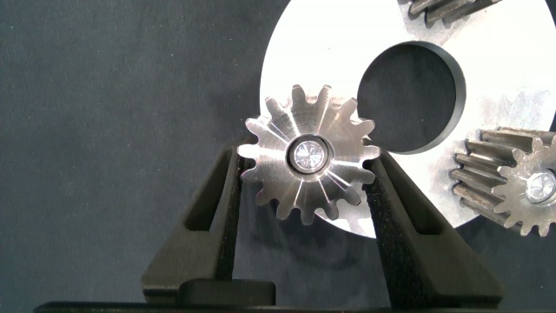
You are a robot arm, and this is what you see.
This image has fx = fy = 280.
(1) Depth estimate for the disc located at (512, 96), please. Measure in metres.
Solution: 0.127 m
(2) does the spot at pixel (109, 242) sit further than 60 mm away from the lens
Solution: yes
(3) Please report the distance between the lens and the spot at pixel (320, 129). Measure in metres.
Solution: 0.098 m
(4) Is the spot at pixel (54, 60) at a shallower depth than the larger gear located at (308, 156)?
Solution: no
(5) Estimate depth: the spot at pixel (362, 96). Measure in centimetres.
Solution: 13.3 cm
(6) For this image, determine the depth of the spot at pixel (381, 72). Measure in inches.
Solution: 5.2 in
